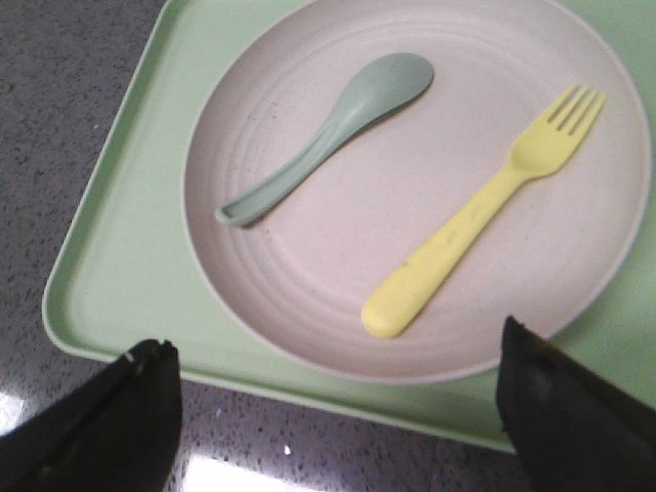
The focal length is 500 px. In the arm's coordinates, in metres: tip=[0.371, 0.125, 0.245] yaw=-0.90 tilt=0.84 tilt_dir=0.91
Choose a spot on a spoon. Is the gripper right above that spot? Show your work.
Spoon: pixel (397, 77)
Spot straight below the gripper: (408, 421)
Gap right in the picture ≈ 0.011 m, ignoring height (the point only appears left of the landing spot because of the viewpoint)
Gap up in the picture ≈ 0.178 m
Picture right, in the arm's axes = (cos(yaw), sin(yaw)) = (cos(-0.90), sin(-0.90)) = (0.622, -0.783)
Picture up, in the arm's axes = (-sin(yaw), cos(yaw)) = (0.783, 0.622)
Move = gap right · picture right + gap up · picture up = 0.011 · (0.622, -0.783) + 0.178 · (0.783, 0.622) = (0.146, 0.102) m
Target = tip + move = (0.371, 0.125) + (0.146, 0.102) = (0.517, 0.227) m
Distance to move = √(0.146² + 0.102²) = 0.178 m
Lined up (within 0.02 m)? 0.178 ≥ 0.02, so no
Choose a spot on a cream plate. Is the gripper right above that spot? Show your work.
Cream plate: pixel (294, 276)
Spot straight below the gripper: (408, 421)
Gap right in the picture ≈ -0.053 m
Gap up in the picture ≈ 0.073 m
Picture right, in the arm's axes = (cos(yaw), sin(yaw)) = (cos(-0.90), sin(-0.90)) = (0.622, -0.783)
Picture up, in the arm's axes = (-sin(yaw), cos(yaw)) = (0.783, 0.622)
Move = gap right · picture right + gap up · picture up = -0.053 · (0.622, -0.783) + 0.073 · (0.783, 0.622) = (0.024, 0.087) m
Target = tip + move = (0.371, 0.125) + (0.024, 0.087) = (0.395, 0.212) m
Distance to move = √(0.024² + 0.087²) = 0.090 m
Lined up (within 0.02 m)? 0.090 ≥ 0.02, so no
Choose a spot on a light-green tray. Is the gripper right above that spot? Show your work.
Light-green tray: pixel (126, 284)
Spot straight below the gripper: (408, 421)
Gap right in the picture ≈ -0.156 m
Gap up in the picture ≈ 0.080 m
Picture right, in the arm's axes = (cos(yaw), sin(yaw)) = (cos(-0.90), sin(-0.90)) = (0.622, -0.783)
Picture up, in the arm's axes = (-sin(yaw), cos(yaw)) = (0.783, 0.622)
Move = gap right · picture right + gap up · picture up = -0.156 · (0.622, -0.783) + 0.080 · (0.783, 0.622) = (-0.034, 0.172) m
Target = tip + move = (0.371, 0.125) + (-0.034, 0.172) = (0.337, 0.297) m
Distance to move = √((-0.034)² + 0.172²) = 0.175 m
Lined up (within 0.02 m)? 0.175 ≥ 0.02, so no
